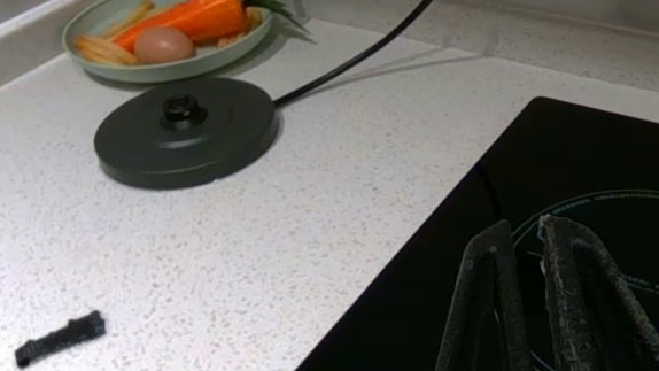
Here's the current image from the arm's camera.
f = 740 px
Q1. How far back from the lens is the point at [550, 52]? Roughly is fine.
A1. 620 millimeters.

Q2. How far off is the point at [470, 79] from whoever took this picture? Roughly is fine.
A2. 629 millimeters.

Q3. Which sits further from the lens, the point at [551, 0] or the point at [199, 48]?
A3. The point at [199, 48].

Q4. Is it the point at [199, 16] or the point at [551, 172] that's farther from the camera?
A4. The point at [199, 16].

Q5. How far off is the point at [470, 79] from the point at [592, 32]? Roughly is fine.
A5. 108 millimeters.

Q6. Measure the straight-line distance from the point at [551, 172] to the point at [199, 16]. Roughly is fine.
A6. 360 millimeters.

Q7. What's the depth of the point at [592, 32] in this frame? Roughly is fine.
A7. 595 millimeters.

